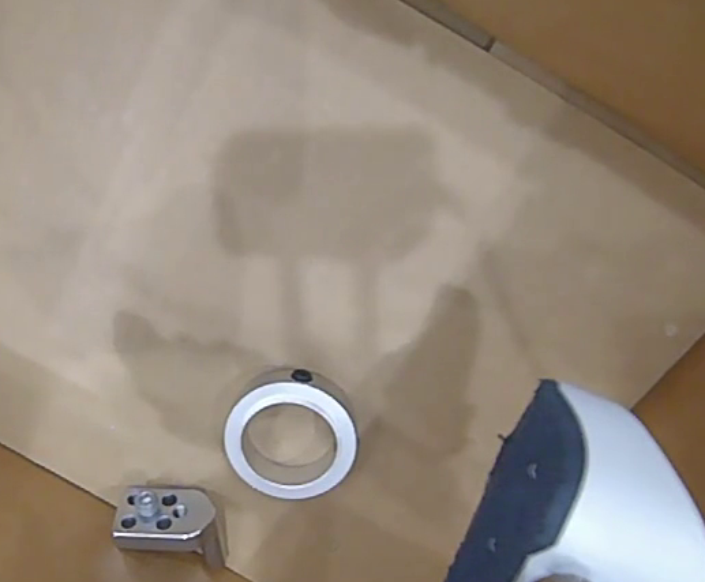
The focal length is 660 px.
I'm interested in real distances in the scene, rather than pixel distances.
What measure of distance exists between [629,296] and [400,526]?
120mm

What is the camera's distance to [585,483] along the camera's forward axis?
8.2cm

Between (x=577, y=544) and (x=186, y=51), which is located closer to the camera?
(x=577, y=544)

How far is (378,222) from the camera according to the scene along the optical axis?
0.770 ft

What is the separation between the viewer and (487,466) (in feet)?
0.851

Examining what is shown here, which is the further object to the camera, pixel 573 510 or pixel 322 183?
pixel 322 183

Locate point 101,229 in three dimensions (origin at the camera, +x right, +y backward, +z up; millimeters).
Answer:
(-92, -232, 23)

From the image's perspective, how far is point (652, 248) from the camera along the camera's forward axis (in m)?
0.240

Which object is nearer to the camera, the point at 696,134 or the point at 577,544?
the point at 577,544

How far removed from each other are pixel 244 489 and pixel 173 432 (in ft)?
0.125

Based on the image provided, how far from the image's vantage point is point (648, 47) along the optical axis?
148 mm

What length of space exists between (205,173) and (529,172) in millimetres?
107

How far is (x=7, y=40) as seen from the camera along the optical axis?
215 mm

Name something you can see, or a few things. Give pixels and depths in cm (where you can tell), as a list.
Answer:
- silver ring (292,434)
- small metal block (168,522): 24.2 cm

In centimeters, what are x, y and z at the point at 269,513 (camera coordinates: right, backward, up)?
(-3.5, -26.2, -9.3)

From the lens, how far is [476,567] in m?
0.094

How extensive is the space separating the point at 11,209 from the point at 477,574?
0.211 m

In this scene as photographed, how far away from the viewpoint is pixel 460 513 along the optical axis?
26.4 cm
